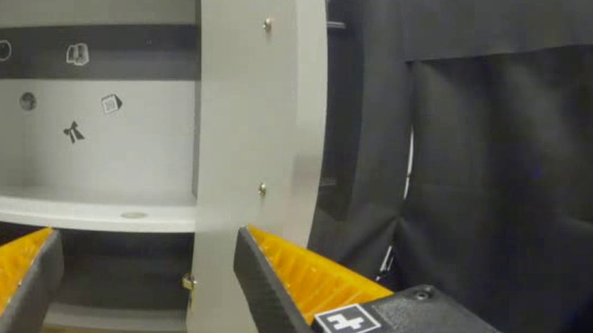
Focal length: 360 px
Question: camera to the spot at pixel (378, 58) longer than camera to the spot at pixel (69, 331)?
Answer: Yes.

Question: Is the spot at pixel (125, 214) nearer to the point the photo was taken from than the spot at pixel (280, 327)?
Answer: No.

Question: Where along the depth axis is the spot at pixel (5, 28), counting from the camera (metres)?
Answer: 0.452

